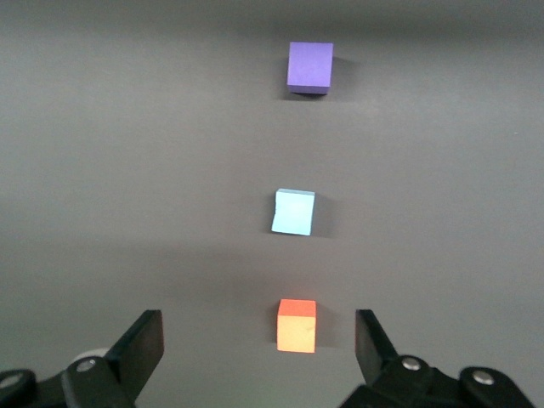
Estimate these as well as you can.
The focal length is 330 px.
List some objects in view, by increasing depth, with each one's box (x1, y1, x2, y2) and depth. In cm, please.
1. purple cube: [287, 42, 333, 94], 46.6 cm
2. light blue cube: [272, 189, 315, 235], 51.4 cm
3. orange cube: [277, 299, 316, 353], 52.4 cm

